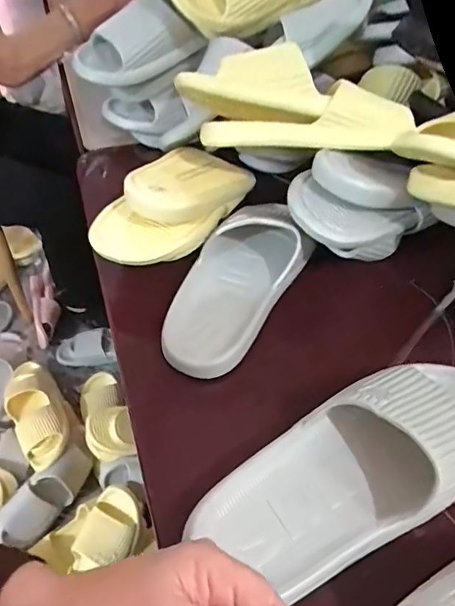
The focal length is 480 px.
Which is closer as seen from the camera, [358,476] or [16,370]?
[358,476]

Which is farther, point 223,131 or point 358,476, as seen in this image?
point 223,131

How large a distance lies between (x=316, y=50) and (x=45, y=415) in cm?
91.6

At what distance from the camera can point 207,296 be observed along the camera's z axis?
0.481 metres

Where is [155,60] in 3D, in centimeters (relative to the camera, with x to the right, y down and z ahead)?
(-9.0, -30.7, 60.0)

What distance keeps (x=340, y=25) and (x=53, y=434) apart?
928mm

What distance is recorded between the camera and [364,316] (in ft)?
1.759

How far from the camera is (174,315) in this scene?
46.0 cm

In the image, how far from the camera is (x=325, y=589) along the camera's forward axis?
1.103 feet

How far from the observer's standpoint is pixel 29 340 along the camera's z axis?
133.1 cm

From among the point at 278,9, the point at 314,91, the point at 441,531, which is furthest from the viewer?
the point at 278,9

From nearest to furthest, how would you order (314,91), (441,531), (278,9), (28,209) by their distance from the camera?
(441,531), (314,91), (278,9), (28,209)

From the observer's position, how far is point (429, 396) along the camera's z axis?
391 millimetres

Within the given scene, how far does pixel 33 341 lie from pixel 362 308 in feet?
3.463

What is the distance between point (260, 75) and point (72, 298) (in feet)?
3.346

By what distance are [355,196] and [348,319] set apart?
135 mm

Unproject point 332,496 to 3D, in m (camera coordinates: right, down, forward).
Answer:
(0.080, 0.147, 0.371)

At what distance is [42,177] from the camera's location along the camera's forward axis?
42.80 inches

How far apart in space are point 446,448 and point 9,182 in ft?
3.424

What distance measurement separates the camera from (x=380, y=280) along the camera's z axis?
22.25 inches

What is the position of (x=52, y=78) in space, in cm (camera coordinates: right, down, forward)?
(-57.4, -73.6, 154.9)

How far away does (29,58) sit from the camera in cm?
86.8

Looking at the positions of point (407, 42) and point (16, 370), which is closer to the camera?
point (407, 42)
